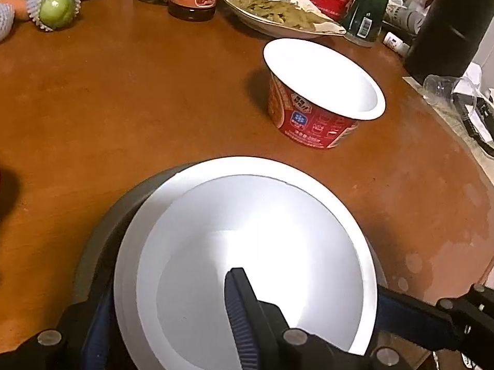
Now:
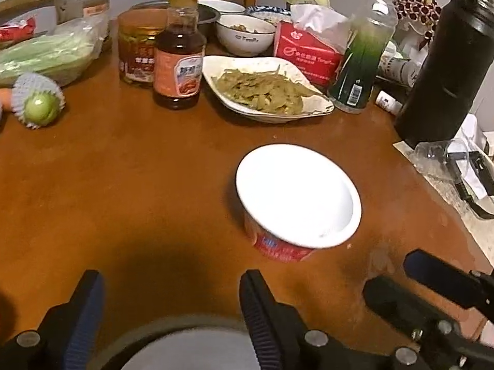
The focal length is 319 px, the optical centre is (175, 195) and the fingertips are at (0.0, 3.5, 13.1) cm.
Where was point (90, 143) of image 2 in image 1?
[106, 46]
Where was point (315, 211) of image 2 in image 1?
[341, 95]
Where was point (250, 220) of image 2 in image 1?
[277, 100]
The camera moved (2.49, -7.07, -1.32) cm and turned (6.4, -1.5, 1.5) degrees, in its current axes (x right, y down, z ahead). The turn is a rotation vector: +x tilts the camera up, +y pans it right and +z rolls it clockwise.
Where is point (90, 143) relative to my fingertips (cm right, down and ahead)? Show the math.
In image 1: (106, 46)
Lens distortion: too large to triangulate
Depth by eye ≈ 34.5 cm
Right of the camera ≈ -9.5 cm
Down from the camera ≈ -5.8 cm
From the fingertips = (right, down, depth) − fingertips = (-9.5, -5.8, 34.5) − (0.0, 3.5, 13.1) = (-9.5, -9.3, 21.4) cm
Between the fingers? no
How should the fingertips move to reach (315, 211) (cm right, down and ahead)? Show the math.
In image 1: (341, 95)
Lens distortion: too large to triangulate
Depth by eye ≈ 26.5 cm
Right of the camera ≈ 12.5 cm
Down from the camera ≈ 1.4 cm
From the fingertips = (right, down, depth) − fingertips = (12.5, 1.4, 26.5) − (0.0, 3.5, 13.1) = (12.5, -2.1, 13.4) cm
Between the fingers? no
